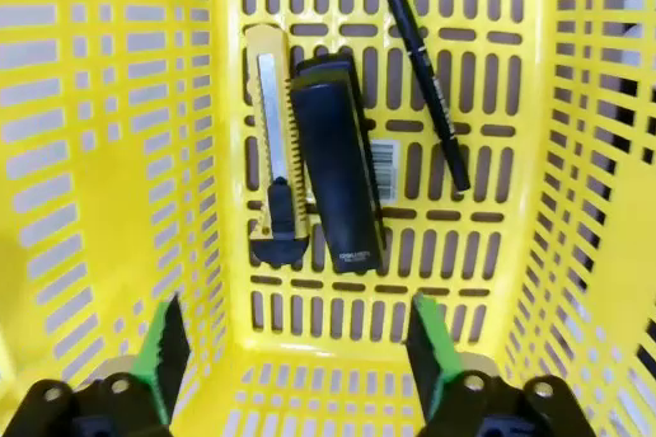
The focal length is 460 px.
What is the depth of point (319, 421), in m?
0.285
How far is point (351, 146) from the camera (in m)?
0.235
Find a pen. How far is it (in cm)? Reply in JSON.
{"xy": [425, 84], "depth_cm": 24.1}
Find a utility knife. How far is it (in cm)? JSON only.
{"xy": [272, 153], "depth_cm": 27.6}
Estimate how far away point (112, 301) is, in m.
0.202
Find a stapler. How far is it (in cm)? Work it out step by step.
Position in the image: (334, 167)
Opposite edges: (318, 62), (359, 272)
Size in pixels = √((359 - 318)² + (272 - 62)²) = 214 px
Physical size ≈ 12.2 cm
Depth = focal length × physical size / size in pixels = 460 × 12.2 / 214 = 26.2 cm
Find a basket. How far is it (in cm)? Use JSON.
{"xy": [76, 122], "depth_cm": 17.4}
